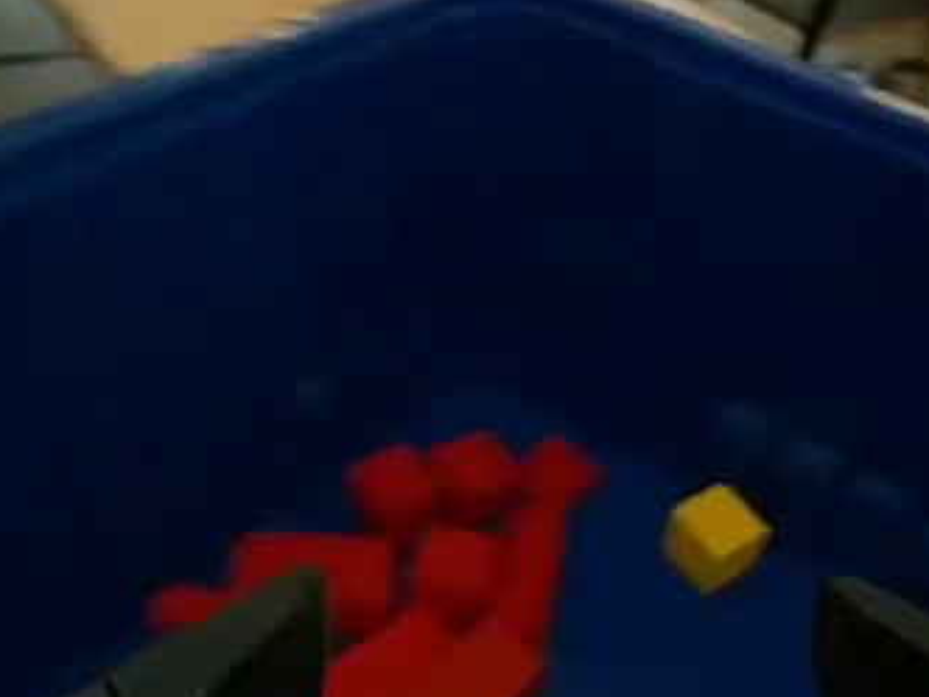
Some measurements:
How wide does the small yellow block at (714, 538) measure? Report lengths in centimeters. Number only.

4.1

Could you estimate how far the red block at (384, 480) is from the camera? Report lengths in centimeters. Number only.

39.6

